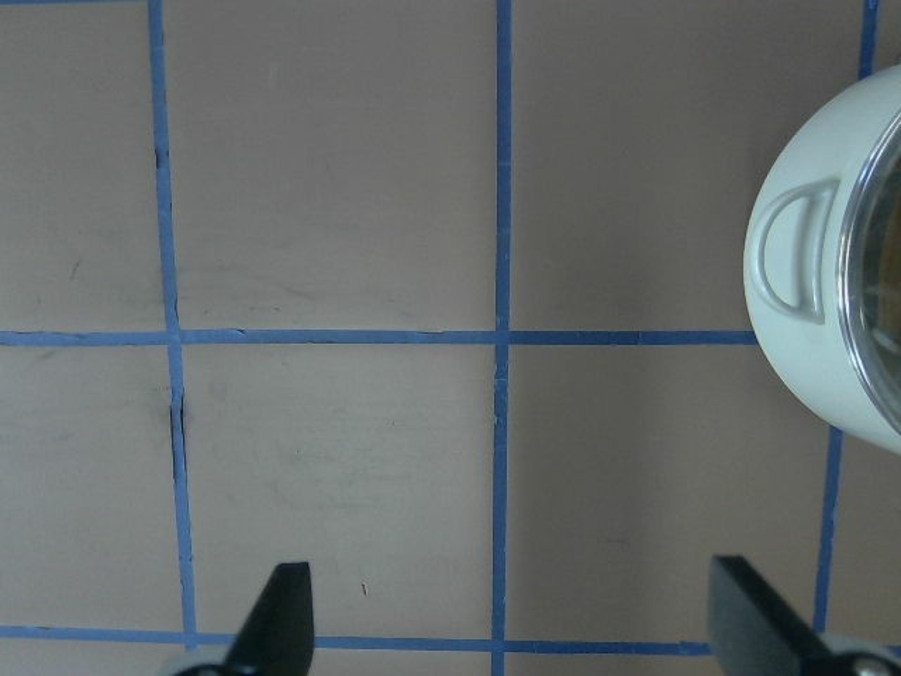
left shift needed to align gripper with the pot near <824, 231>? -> No.
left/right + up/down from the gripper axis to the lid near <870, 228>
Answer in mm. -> Move the gripper 191mm right and 95mm up.
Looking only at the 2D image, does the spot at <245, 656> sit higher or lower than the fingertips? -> In the 2D image, the spot at <245, 656> appears lower than the fingertips.
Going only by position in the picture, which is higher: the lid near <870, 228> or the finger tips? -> In the picture, the lid near <870, 228> appears higher than the finger tips.
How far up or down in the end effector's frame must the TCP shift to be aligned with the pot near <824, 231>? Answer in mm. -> It's 94mm up in the gripper's frame.
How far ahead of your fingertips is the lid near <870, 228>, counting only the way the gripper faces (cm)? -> 16.6cm along the approach axis.
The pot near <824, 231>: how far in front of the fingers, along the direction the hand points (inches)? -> 7.0in from the fingertips.
